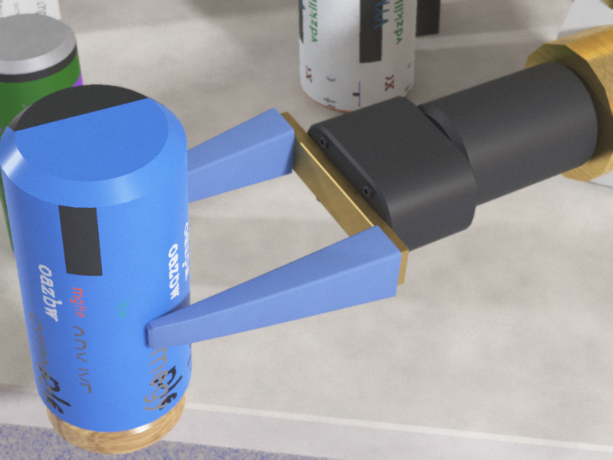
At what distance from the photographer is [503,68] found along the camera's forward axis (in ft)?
2.72

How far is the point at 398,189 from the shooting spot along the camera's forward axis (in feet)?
1.60

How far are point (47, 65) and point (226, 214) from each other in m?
0.16

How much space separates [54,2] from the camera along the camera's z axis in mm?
878

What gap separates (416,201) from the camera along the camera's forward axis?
490 mm

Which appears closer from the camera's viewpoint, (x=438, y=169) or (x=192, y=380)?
(x=438, y=169)

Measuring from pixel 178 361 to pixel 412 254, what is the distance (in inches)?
9.25

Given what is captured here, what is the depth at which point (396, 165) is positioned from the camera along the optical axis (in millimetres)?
495

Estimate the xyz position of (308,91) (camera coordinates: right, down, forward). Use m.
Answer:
(0.001, -0.089, 0.796)

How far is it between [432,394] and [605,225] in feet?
0.55

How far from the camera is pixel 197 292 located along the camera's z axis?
2.179 feet

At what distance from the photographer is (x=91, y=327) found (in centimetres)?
44.2

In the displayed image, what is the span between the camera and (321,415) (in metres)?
0.60

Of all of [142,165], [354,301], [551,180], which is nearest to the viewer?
[142,165]

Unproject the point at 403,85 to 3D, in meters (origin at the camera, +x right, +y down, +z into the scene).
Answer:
(0.062, -0.092, 0.788)

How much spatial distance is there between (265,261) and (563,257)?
164 millimetres

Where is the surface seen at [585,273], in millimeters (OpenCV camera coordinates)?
(151, 23, 670)

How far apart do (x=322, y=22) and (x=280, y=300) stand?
329 mm

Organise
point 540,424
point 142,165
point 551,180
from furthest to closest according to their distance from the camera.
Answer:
point 551,180 → point 540,424 → point 142,165

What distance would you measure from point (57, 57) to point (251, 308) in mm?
210

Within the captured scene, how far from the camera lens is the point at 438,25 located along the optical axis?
85.9cm

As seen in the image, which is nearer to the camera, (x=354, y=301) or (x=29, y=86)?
(x=354, y=301)

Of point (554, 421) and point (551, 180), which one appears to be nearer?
point (554, 421)
